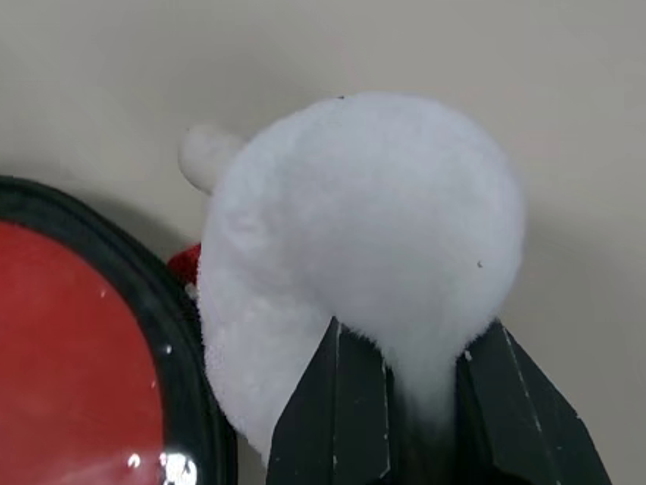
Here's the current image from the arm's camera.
(1) Which would the camera see as farther away: the white fluffy pompom at (364, 244) or point (165, 394)?
Solution: Point (165, 394), I'd say.
(2) Which would the camera see as farther away: point (404, 238) or point (242, 222)?
Solution: Point (242, 222), I'd say.
(3) Which would the camera see as farther away: point (411, 410) or point (166, 366)?
Solution: Point (166, 366), I'd say.
(4) Which would the camera see as farther away: point (169, 221) or point (425, 437)?
Solution: Point (169, 221), I'd say.
(5) The white fluffy pompom at (364, 244) is how far from point (165, 394)? (Unit: centimetres) A rough figure will do.
Solution: It comes to 12cm.
(6) What's the distance between point (242, 222) and point (166, 366)? (Unit: centimetres) A rough figure will do.
Solution: Looks like 9cm.
(7) Could you tell me how far apart point (404, 238) and point (411, 410) really are? (Unit: centimetres) A rough figure will do.
Solution: Looks like 2cm.
